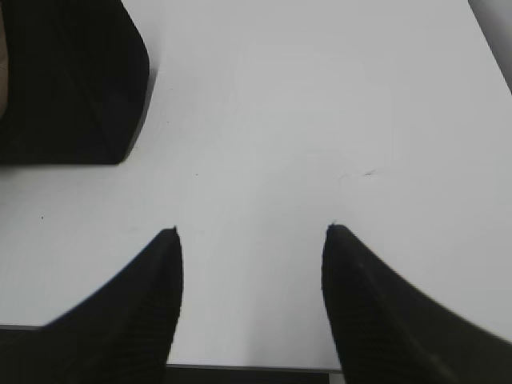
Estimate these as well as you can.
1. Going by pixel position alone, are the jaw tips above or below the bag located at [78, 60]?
Below
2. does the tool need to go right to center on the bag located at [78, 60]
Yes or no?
No
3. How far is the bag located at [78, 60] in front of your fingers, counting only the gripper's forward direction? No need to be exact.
~25 cm
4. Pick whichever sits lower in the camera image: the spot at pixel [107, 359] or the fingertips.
The spot at pixel [107, 359]
